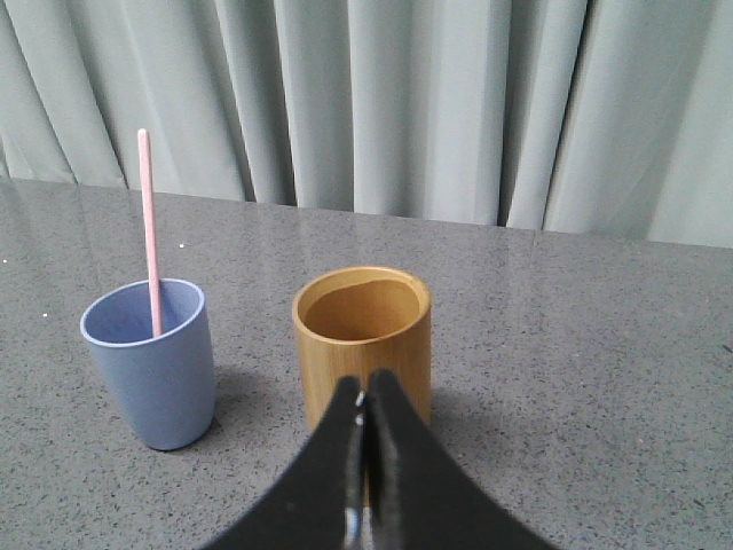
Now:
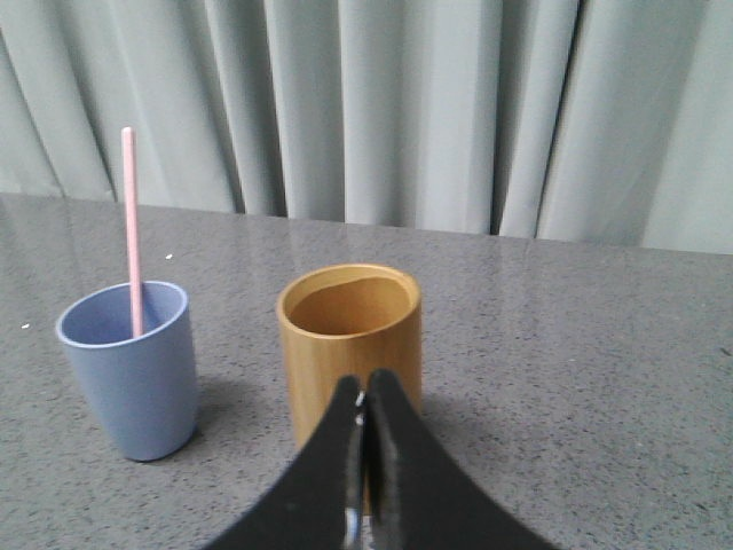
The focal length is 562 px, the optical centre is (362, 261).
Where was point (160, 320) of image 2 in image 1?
[179, 319]
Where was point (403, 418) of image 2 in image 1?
on the gripper
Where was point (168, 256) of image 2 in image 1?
[181, 245]
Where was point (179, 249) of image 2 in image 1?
[191, 238]
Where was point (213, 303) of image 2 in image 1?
[226, 293]
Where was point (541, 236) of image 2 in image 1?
[548, 228]
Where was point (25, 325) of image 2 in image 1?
[45, 314]
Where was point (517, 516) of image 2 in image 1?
[520, 510]
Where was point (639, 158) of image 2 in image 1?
[648, 152]
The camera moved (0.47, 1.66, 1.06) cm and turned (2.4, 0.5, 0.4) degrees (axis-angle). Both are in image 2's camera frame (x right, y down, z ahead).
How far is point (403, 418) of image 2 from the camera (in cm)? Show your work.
Same point in image 1: it moves with the camera, so can't triangulate
Depth by eye ≈ 9.2 cm
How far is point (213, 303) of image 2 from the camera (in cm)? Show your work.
Same point in image 1: (226, 293)
Lens distortion: small
With the camera's turn undone = (226, 293) rotated by (-2.4, -0.5, -0.4) degrees = (221, 318)
Shift in y = 318 - 303 = 15 px
Pixels from centre = 318 - 261 = 57 px
Depth = (focal length * move down - pixels from centre * move ahead) / shift = (562 * 1.66 - 57 * 1.06) / 15 = (932.92 - 60.42) / 15 = 872.5 / 15 = 58.2 cm
